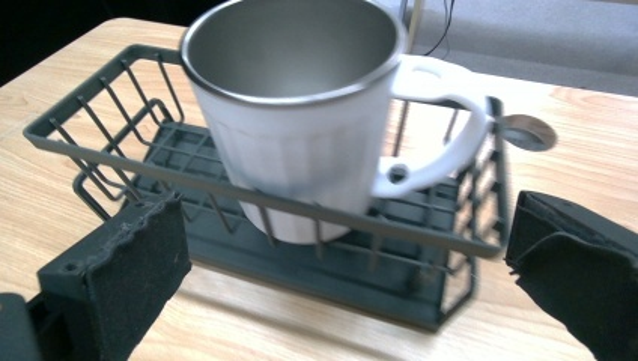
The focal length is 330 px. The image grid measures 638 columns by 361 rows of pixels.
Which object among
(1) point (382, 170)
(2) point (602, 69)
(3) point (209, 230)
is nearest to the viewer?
(1) point (382, 170)

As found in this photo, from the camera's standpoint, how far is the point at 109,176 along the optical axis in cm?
28.4

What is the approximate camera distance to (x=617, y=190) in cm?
25.6

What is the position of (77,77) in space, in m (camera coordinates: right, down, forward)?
(-0.284, -0.121, 0.383)

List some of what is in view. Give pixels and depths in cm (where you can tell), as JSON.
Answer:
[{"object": "white mug", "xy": [301, 151], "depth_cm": 11.6}, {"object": "wire basket", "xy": [98, 151]}]

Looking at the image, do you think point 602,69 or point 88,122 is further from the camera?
point 602,69

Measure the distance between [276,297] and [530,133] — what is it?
0.917 ft

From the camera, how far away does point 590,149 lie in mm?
284

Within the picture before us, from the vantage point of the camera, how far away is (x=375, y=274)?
0.199m

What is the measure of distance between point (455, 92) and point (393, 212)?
0.336 feet

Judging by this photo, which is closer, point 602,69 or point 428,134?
point 428,134

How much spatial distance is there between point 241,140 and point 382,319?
0.147m

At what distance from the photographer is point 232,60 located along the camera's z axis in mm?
154

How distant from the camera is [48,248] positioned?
241 millimetres

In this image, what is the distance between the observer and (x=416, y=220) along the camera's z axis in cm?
20.7

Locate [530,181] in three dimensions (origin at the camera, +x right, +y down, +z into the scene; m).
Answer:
(0.173, 0.001, 0.265)

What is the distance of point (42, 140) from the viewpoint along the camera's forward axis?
0.529 ft

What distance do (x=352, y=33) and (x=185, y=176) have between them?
0.100 m
